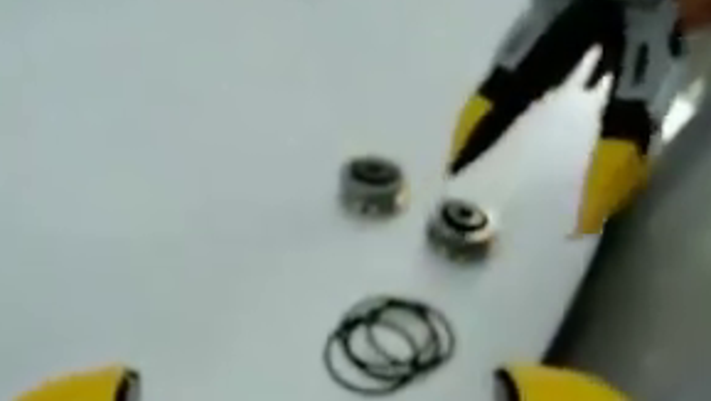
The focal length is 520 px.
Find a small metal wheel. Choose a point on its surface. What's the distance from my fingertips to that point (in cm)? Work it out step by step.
Where the fingertips would meet: at (318, 373), depth ≈ 11.6 cm
Small metal wheel: at (372, 190), depth ≈ 31.2 cm
Ahead = object depth − fingertip depth = 31.2 − 11.6 = 19.6 cm
Right of the fingertips ≈ 3.8 cm
Down from the fingertips ≈ -2.1 cm
Distance = √(ahead² + right² + down²) = √(19.6² + 3.8² + (-2.1)²) = 20.1 cm
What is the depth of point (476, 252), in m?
0.282
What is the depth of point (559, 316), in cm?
24.7
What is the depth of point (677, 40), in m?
0.215
